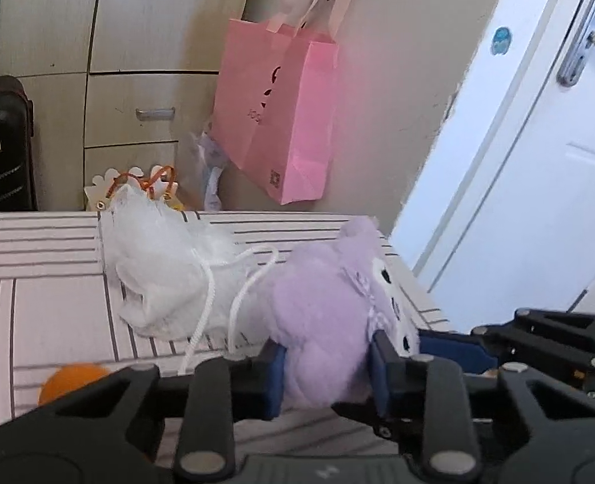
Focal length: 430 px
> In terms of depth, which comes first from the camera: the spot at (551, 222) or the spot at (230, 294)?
The spot at (230, 294)
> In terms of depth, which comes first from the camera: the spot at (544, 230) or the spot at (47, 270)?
The spot at (47, 270)
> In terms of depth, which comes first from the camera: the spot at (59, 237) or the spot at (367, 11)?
The spot at (59, 237)
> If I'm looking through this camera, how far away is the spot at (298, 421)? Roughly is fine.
20cm
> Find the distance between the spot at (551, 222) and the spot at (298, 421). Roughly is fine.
75cm
